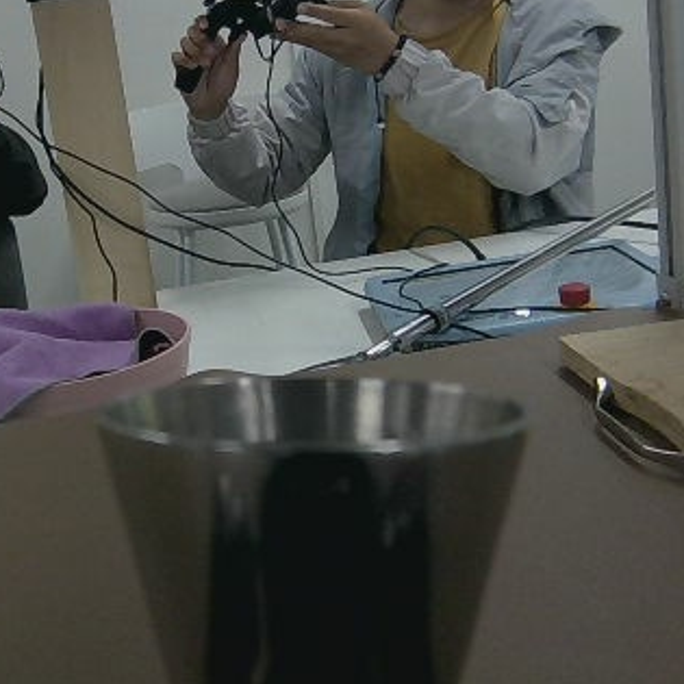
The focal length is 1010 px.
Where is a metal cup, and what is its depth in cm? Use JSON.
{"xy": [313, 515], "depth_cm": 20.6}
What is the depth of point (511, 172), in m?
1.33
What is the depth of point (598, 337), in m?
0.61
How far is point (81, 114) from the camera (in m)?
1.22
